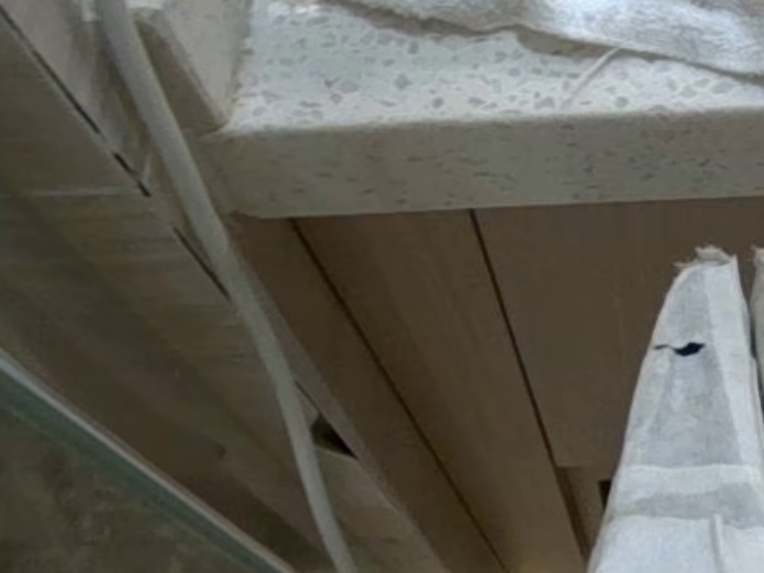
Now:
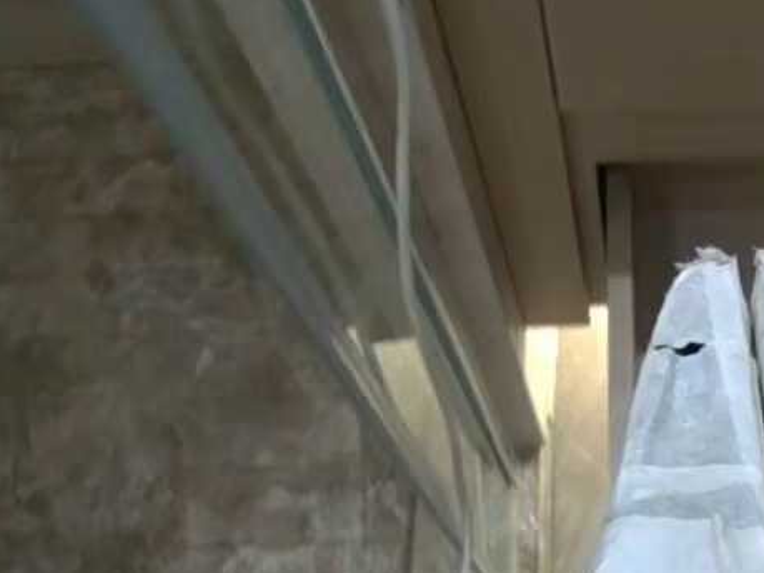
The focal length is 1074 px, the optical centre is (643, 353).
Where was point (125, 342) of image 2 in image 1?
[85, 551]
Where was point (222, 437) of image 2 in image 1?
out of view
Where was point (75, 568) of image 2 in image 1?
out of view
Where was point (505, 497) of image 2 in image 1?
out of view
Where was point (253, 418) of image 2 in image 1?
out of view
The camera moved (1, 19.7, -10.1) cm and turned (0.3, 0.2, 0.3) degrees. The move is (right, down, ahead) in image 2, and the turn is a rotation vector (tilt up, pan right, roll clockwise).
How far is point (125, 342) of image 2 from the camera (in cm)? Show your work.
In image 1: (85, 551)
Lens distortion: small
Corrected for the turn = (85, 551) rotated by (-0.3, -0.2, -0.3) degrees = (81, 560)
Parallax in y = 560 - 342 = 218 px
Pixels from centre = 560 - 353 = 207 px
Depth = (focal length * move down - pixels from centre * move ahead) / parallax = (1074 * 19.7 - 207 * (-10.1)) / 218 = (21157.8 - (-2090.7)) / 218 = 23248.5 / 218 = 106.6 cm
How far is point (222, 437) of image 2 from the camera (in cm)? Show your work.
In image 1: out of view, so can't triangulate
Depth by eye: about 101.8 cm
